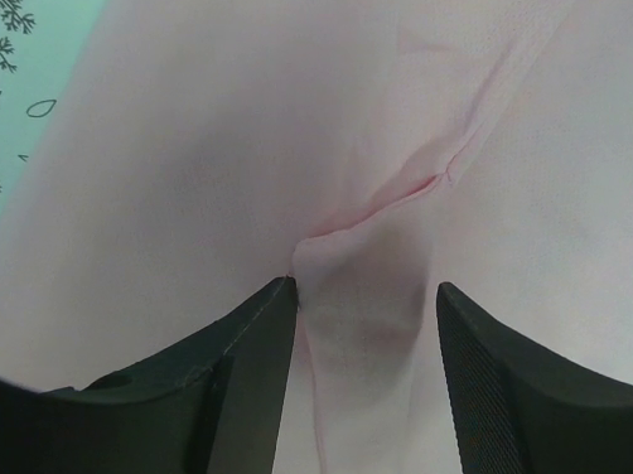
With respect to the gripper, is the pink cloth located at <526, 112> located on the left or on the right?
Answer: right
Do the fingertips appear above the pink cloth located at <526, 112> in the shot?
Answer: no
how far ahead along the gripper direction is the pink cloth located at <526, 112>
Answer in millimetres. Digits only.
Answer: 43
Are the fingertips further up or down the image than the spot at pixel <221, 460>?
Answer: up
